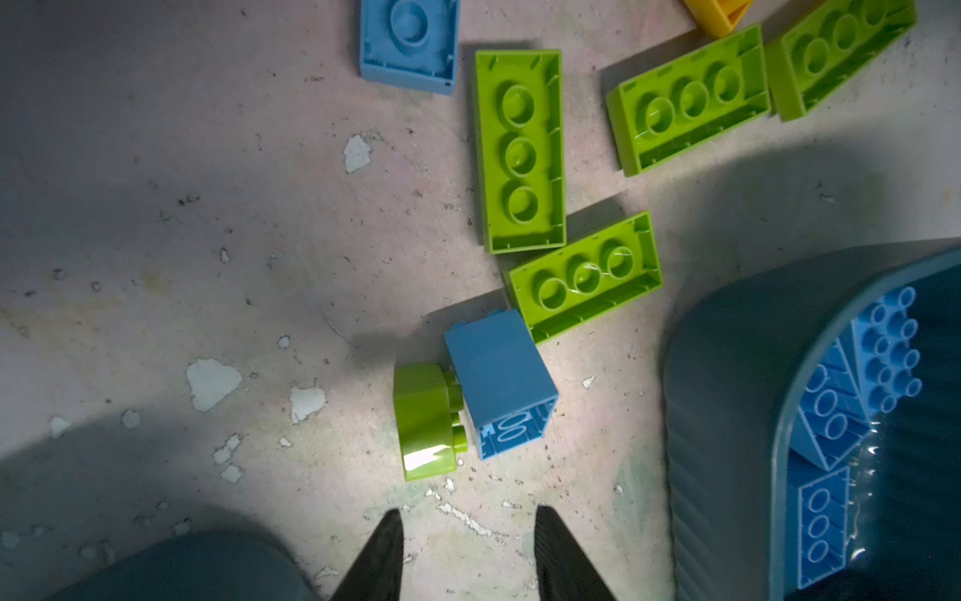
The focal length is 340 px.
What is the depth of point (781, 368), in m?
0.11
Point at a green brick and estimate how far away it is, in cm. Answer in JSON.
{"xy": [518, 98], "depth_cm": 12.6}
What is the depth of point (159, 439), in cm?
13.2
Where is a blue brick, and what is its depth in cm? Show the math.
Position in the image: (508, 386)
Opposite edges: (463, 393), (546, 368)
Span in pixels = √((546 - 463)² + (393 - 368)²) = 87 px
Physical span ≈ 3.1 cm
Distance from the camera = focal length × physical span / span in pixels = 340 × 3.1 / 87 = 12.1 cm
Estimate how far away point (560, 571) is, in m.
0.07
